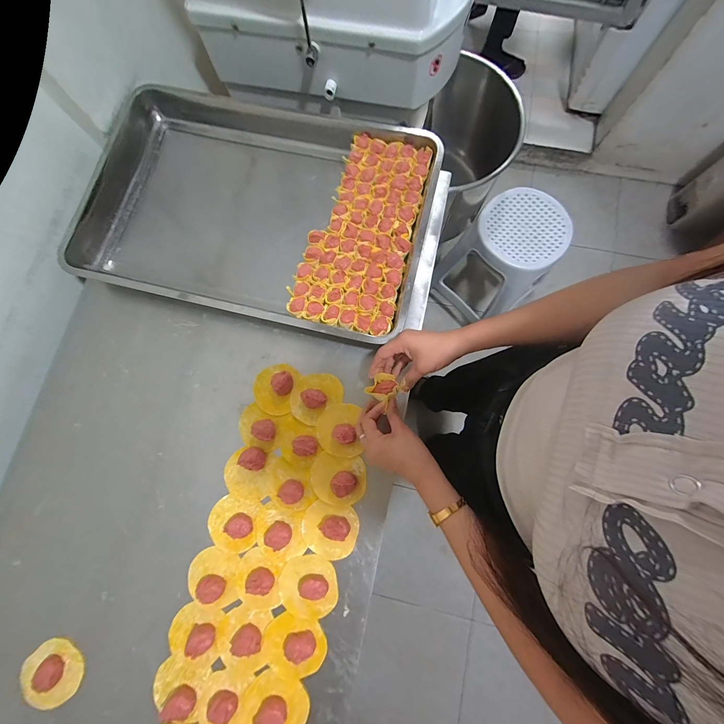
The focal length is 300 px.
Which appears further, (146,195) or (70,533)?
(146,195)

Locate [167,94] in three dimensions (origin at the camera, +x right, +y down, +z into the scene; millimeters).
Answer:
(-368, -508, 578)

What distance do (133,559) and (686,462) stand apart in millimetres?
637

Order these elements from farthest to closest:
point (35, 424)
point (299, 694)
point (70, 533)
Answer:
point (35, 424) > point (70, 533) > point (299, 694)

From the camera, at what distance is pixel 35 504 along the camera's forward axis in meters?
0.466

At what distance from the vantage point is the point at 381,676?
3.541 feet

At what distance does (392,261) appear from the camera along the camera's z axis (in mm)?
497

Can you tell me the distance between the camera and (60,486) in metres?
0.474

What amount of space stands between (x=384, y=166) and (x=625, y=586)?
1.992 feet

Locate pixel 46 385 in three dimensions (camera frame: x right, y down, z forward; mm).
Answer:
(-528, 40, 509)

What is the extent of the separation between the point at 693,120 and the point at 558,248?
857 millimetres

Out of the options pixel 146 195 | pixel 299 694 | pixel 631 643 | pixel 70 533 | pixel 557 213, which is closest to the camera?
pixel 631 643

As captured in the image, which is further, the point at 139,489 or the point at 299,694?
the point at 139,489

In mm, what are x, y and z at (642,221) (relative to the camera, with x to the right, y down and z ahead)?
(1257, -631, 1366)

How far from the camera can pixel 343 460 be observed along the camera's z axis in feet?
1.556

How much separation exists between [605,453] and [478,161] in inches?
49.41

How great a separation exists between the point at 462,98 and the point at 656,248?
1.083 meters

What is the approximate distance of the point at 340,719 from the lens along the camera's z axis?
16.08 inches

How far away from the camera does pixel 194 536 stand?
18.64 inches

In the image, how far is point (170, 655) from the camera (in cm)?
42.7

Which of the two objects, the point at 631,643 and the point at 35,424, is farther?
the point at 35,424

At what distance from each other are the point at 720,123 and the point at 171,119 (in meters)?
1.780

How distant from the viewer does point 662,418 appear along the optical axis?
0.509ft
